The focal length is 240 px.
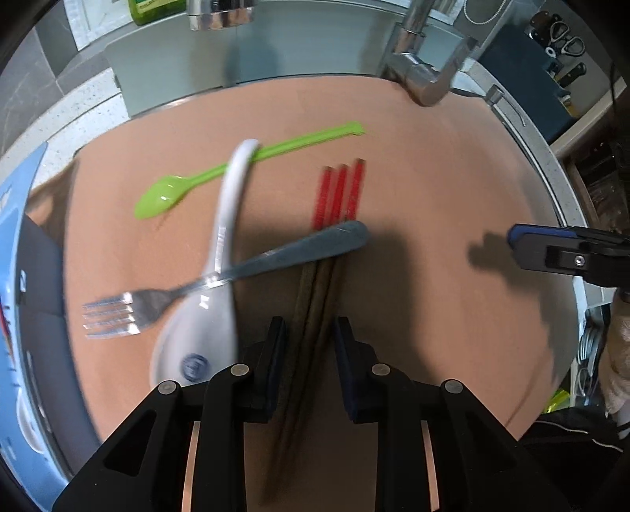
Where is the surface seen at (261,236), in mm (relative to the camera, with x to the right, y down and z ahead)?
(-28, -14, 134)

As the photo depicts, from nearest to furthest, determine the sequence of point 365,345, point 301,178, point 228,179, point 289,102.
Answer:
point 365,345, point 228,179, point 301,178, point 289,102

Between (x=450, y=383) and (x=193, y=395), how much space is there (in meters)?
0.088

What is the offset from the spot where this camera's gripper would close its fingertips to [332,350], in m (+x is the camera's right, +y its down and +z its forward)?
(0.012, 0.012, -0.008)

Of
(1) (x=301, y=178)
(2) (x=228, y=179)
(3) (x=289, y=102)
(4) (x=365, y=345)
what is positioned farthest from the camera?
(3) (x=289, y=102)

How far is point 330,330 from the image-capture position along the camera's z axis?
0.124m

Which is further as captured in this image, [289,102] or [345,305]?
[289,102]

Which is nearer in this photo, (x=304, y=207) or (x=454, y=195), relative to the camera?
(x=304, y=207)

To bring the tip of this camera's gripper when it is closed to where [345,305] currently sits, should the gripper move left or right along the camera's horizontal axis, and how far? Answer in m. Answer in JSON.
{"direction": "right", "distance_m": 0.019}

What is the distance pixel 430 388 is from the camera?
70 mm

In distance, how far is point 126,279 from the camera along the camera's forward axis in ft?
0.387

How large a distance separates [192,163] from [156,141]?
0.169 feet

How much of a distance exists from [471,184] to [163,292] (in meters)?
0.249

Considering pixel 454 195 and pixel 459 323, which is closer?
pixel 459 323

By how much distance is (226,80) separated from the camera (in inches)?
8.01

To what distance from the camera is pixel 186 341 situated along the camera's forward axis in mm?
105

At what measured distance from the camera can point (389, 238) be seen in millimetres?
145

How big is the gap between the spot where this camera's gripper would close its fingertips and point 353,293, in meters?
0.029

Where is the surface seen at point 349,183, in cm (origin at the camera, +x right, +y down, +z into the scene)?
(2.5, -5.1, 15.1)

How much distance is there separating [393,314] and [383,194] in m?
0.078

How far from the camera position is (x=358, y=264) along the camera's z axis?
13.8 centimetres

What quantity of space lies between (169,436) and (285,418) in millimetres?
75

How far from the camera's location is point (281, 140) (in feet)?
0.509

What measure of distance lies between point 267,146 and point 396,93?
0.527ft

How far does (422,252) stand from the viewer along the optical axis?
146mm

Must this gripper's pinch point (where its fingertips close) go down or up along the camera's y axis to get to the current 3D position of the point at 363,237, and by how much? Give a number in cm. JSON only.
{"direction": "up", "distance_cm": 4.8}

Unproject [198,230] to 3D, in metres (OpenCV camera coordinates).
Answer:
(-0.067, -0.019, 0.131)
